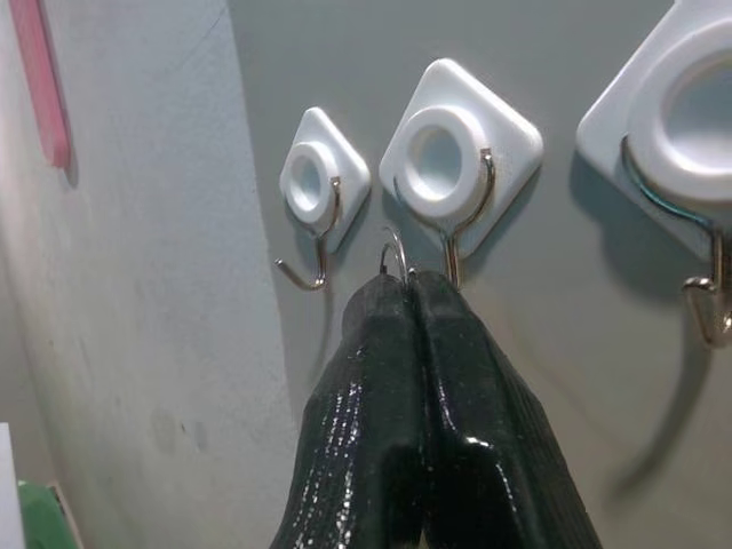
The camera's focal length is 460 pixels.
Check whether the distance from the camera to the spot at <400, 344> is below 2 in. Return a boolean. False
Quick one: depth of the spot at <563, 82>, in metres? 0.091 m
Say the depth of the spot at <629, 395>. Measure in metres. 0.093 m
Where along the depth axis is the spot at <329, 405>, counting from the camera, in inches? 2.4 in
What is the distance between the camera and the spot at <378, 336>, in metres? 0.070 m
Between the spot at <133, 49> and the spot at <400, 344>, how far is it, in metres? 0.296 m
